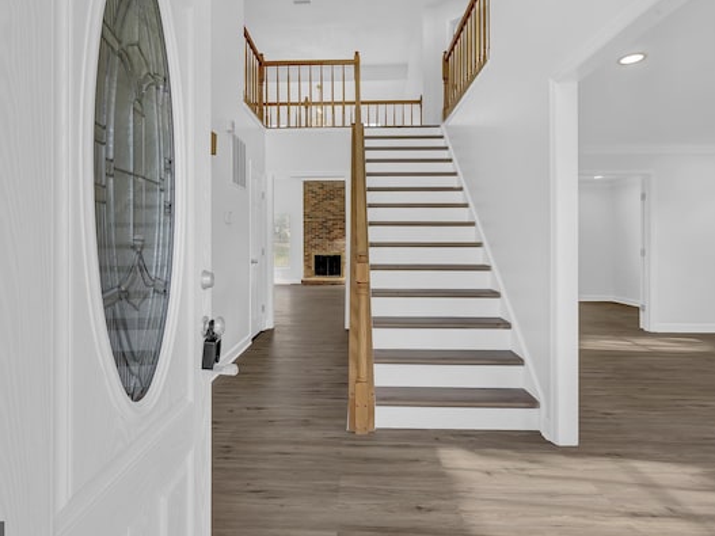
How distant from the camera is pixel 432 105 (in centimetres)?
753

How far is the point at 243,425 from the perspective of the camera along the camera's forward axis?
299 cm

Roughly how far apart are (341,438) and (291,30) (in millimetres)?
7395

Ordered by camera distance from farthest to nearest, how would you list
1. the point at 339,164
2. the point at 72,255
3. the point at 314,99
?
the point at 314,99
the point at 339,164
the point at 72,255

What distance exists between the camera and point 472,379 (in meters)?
3.25

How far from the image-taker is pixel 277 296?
33.5ft

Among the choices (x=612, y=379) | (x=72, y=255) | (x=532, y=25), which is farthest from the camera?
(x=612, y=379)

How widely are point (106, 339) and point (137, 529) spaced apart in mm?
344

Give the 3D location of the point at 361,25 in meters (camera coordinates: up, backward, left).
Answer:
(4.08, -8.08, -0.06)

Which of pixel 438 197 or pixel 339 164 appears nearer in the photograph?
pixel 438 197

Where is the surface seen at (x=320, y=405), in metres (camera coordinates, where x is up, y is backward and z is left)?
(-0.95, -3.36, 0.26)

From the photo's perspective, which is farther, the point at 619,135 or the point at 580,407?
the point at 619,135

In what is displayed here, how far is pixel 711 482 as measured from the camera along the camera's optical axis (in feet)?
7.87

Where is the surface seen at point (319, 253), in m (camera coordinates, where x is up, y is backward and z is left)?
(0.42, -13.39, 1.06)

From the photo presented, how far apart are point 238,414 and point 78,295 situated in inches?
106

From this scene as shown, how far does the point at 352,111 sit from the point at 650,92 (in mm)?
7810

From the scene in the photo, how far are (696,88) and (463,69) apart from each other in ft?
7.56

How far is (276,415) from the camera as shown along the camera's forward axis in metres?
3.15

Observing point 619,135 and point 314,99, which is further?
point 314,99

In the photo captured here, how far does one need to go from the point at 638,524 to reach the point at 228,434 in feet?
6.80

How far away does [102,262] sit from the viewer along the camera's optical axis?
0.77 metres

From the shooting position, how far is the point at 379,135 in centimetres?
638

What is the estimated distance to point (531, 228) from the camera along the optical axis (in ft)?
10.4
